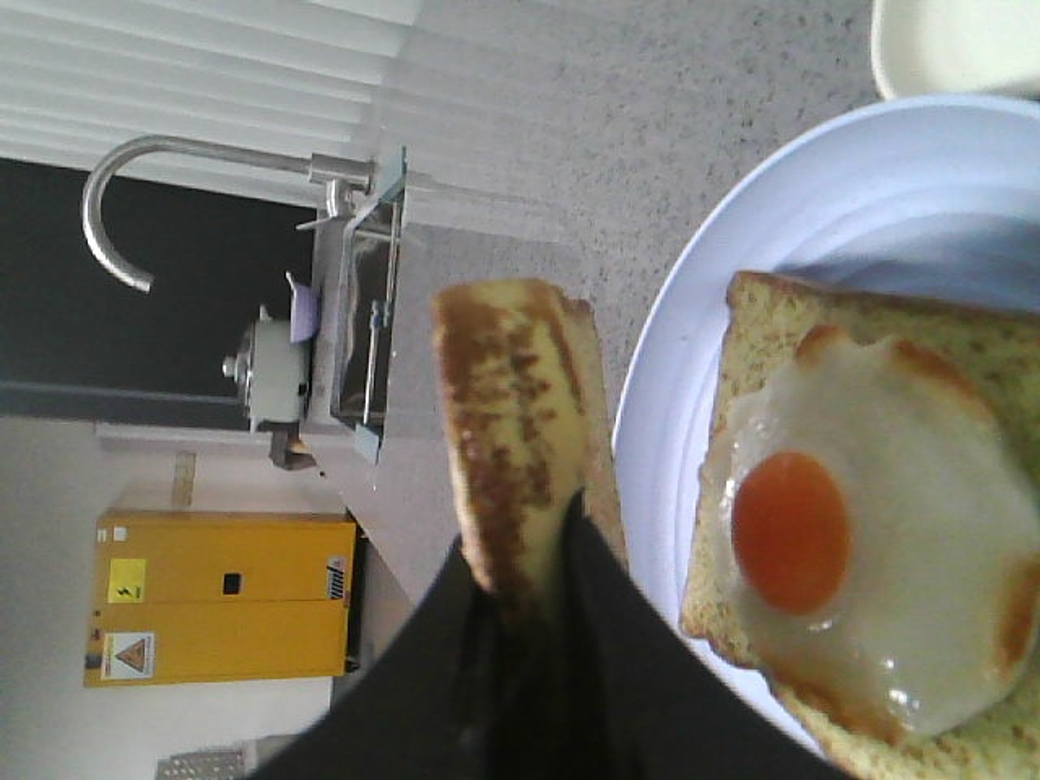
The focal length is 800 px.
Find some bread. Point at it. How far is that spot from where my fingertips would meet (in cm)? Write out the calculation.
Where the fingertips would meet: at (535, 590), depth ≈ 11.7 cm
Bread: at (517, 345), depth ≈ 11.0 cm
Ahead = object depth - fingertip depth = 11.0 - 11.7 = -0.7 cm
Right of the fingertips ≈ -0.3 cm
Down from the fingertips ≈ -3.5 cm
Distance = sqrt(ahead^2 + right^2 + down^2) = sqrt((-0.7)^2 + (-0.3)^2 + (-3.5)^2) = 3.6 cm
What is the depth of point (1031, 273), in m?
0.184
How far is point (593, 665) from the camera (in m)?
0.079
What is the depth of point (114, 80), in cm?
131.9
